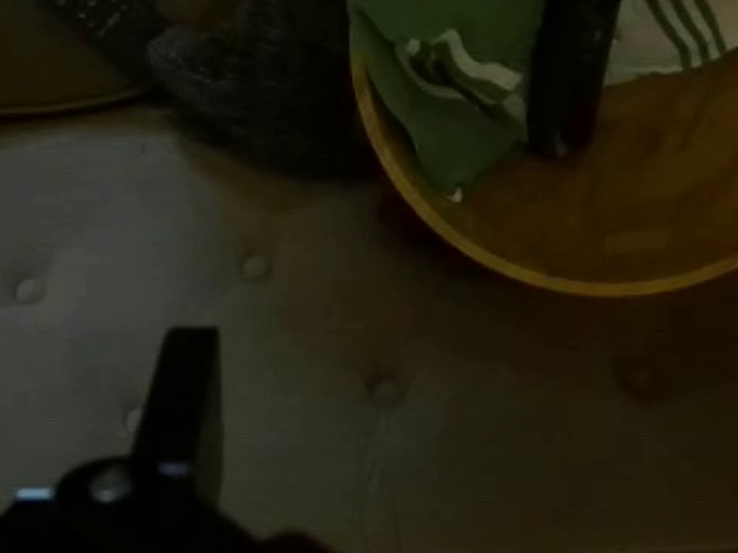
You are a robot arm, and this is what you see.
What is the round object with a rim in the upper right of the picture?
It looks like a brown bowl or deep tray with a lighter rim.
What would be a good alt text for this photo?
A dim view of a round brown container holding a green cloth and a dark object, resting on a buttoned, padded surface.
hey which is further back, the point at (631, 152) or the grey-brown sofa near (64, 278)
The grey-brown sofa near (64, 278).
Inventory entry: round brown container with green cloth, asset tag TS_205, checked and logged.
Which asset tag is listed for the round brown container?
The asset tag listed is TS_205.
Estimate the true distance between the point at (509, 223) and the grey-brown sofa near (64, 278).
~336 mm.
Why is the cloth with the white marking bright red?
The cloth with the white marking is actually green, not red.
